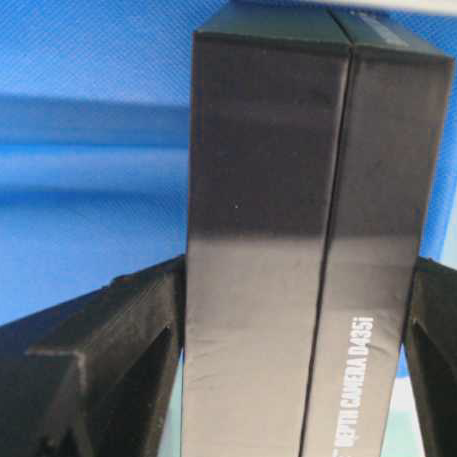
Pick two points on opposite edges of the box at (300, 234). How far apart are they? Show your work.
Physical size ≈ 4.8 cm
Opposite edges: (188, 231), (421, 238)
Size in pixels = √((421 − 188)² + (238 − 231)²) = 233 px
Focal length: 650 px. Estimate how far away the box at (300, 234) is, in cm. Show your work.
Depth = focal length × physical size / size in pixels = 650 × 4.8 / 233 = 13.4 cm
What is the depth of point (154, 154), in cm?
22.1
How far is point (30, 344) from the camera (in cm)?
9.8
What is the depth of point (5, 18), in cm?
20.6
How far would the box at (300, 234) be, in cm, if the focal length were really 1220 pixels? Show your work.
Depth = focal length × physical size / size in pixels = 1220 × 4.8 / 233 = 25.1 cm
